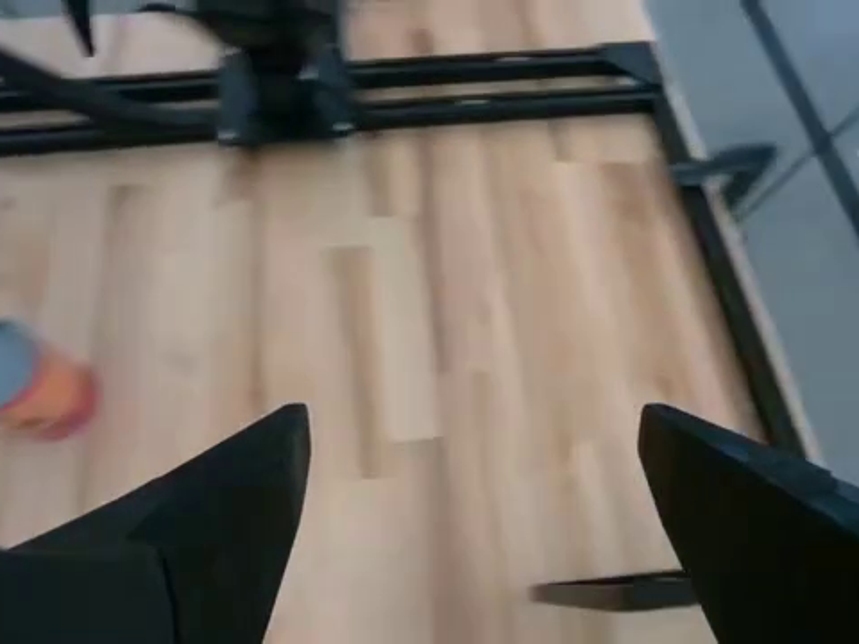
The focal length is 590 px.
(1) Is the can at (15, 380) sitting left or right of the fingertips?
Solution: Left, judging by the image.
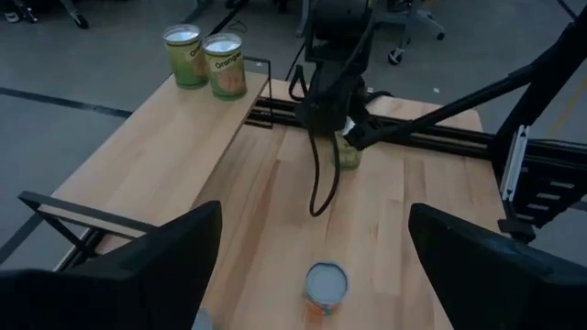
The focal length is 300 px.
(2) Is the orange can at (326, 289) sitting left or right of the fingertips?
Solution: Right, judging by the image.
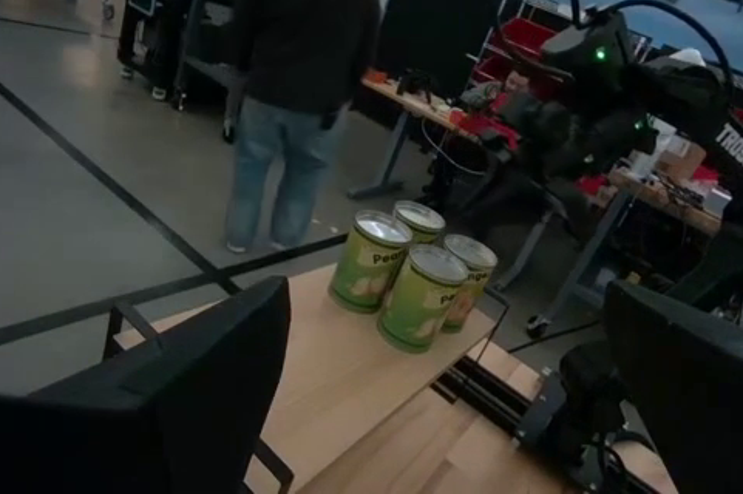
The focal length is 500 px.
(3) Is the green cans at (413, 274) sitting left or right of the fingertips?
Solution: Left, judging by the image.
